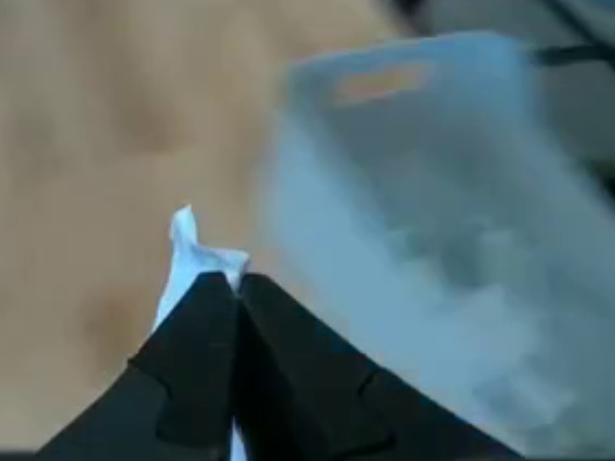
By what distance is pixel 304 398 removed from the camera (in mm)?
72

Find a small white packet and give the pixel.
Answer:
(196, 257)

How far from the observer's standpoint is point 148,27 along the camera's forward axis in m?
0.422

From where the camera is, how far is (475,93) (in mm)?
384

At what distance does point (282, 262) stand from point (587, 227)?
140mm

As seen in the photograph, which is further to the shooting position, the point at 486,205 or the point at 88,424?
the point at 486,205

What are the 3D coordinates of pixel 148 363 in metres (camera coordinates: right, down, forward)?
(-0.017, 0.014, 0.074)

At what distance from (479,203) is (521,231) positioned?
0.093ft

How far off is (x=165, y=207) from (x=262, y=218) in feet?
0.161

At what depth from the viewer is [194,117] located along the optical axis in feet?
1.272

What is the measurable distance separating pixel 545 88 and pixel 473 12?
0.993 feet

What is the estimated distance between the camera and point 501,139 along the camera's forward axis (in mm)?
386

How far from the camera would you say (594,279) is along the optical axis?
0.357 m

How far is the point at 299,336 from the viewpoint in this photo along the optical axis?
0.085 meters

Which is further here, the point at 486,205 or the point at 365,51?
the point at 486,205

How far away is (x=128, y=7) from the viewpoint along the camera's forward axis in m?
0.429

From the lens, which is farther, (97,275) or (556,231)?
(556,231)

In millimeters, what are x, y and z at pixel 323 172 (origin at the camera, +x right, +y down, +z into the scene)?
(5, -23, 289)
